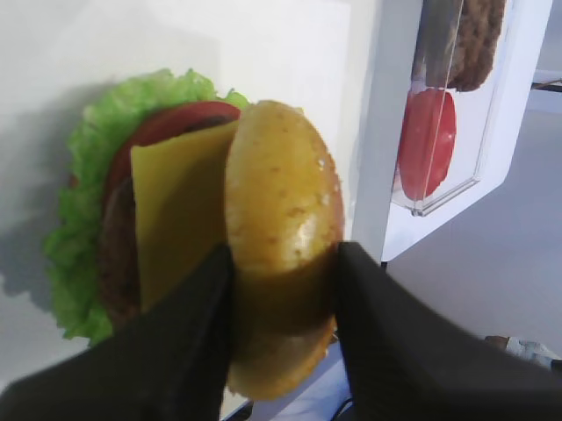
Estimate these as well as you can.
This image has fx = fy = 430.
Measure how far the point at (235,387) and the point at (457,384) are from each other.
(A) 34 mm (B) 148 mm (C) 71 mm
(C)

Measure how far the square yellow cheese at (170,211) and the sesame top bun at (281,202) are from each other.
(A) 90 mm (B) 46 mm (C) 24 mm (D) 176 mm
(B)

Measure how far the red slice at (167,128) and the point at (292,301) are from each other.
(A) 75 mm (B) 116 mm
(A)

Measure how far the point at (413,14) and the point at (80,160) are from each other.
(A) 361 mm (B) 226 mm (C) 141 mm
(B)

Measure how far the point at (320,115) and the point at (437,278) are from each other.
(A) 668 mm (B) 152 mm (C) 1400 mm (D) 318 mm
(C)

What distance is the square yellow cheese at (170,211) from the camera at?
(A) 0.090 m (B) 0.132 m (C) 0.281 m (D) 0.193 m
(B)

